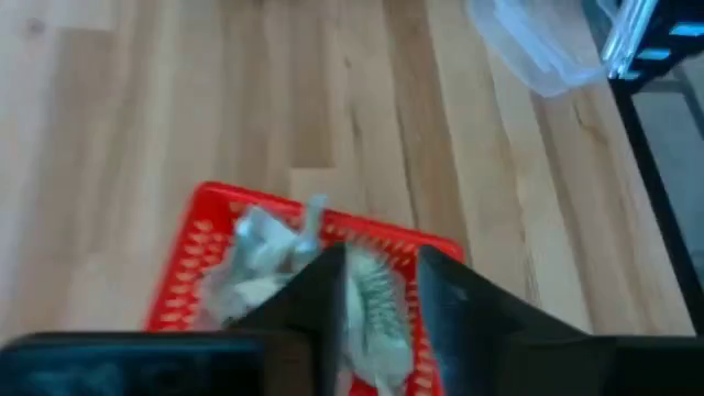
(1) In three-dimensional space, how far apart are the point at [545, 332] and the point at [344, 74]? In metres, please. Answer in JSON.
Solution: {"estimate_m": 0.271}
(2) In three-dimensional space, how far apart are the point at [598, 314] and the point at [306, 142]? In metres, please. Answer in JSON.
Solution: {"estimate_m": 0.260}
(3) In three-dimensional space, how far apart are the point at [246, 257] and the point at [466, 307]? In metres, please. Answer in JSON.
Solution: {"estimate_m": 0.158}
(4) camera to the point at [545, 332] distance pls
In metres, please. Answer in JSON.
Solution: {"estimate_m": 0.058}
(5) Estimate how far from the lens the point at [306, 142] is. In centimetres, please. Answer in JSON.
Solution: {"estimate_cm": 26.9}
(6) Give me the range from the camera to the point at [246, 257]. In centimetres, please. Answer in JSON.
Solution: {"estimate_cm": 20.3}
